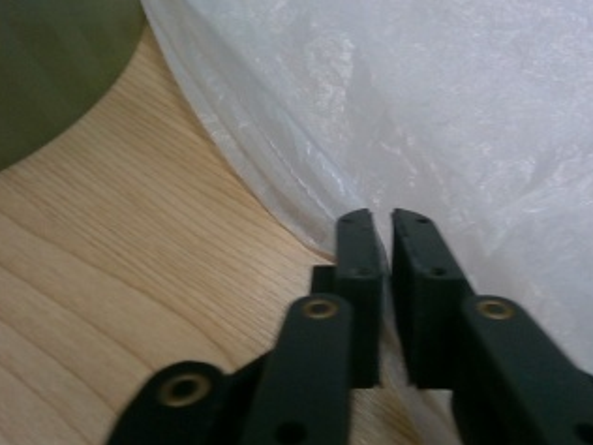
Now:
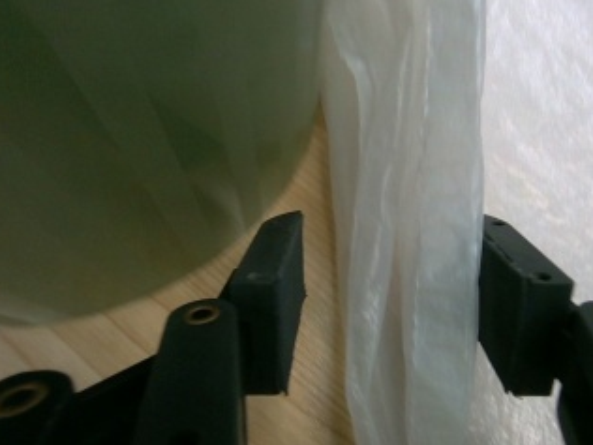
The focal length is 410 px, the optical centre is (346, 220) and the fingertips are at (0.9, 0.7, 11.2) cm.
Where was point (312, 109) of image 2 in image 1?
[134, 2]
